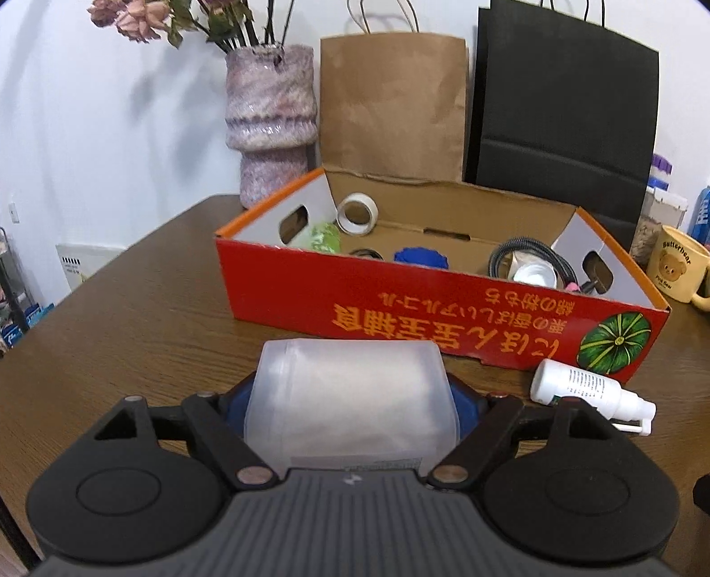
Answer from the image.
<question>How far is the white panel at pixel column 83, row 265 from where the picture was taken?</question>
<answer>about 31.2 in</answer>
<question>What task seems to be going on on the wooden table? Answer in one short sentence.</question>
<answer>A gripper seems to be handling a clear plastic container in front of an open box, perhaps to move it.</answer>
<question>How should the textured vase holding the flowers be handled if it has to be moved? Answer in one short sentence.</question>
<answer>Hold it firmly around its body and keep it upright so that it doesn't tip or spill the flowers.</answer>
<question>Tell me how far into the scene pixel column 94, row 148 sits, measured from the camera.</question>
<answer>about 23.0 in</answer>
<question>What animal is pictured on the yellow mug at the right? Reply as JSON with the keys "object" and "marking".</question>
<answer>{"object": "yellow mug", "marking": "bear"}</answer>
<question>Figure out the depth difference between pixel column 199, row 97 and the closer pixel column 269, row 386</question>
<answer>about 15.4 in</answer>
